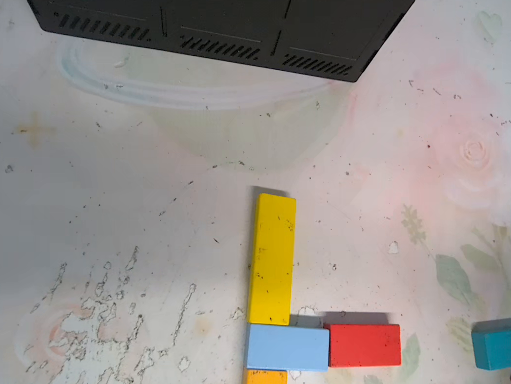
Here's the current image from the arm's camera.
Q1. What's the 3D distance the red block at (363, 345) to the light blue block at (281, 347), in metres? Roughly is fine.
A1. about 0.06 metres

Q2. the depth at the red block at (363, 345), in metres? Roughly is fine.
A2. about 0.25 metres

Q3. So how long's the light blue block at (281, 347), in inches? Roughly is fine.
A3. about 2 inches

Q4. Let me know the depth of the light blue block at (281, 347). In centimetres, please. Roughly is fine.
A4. about 23 centimetres

